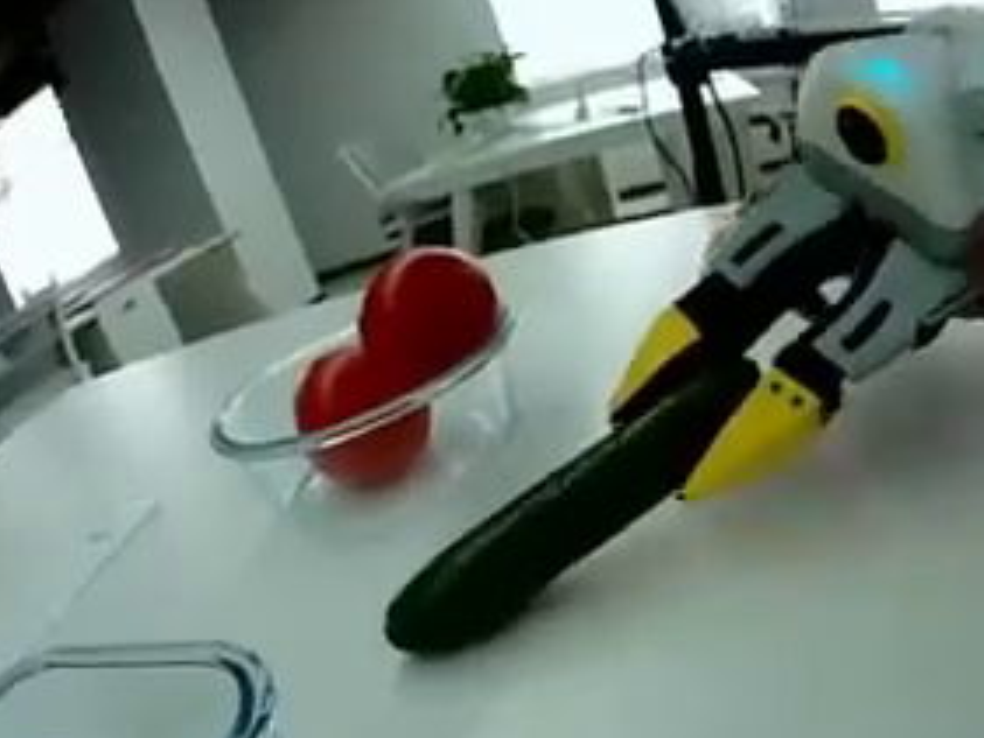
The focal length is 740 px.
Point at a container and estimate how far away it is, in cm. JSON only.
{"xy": [169, 725], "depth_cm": 27.0}
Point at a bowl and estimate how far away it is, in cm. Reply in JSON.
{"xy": [456, 421], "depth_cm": 41.8}
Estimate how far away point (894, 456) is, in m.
0.26
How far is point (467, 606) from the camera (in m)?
0.25
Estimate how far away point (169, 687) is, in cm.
29.4
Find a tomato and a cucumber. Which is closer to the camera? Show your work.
Tomato: at (428, 306), depth ≈ 33.1 cm
Cucumber: at (467, 596), depth ≈ 25.2 cm
Compare the depths: 25.2 < 33.1
Answer: cucumber
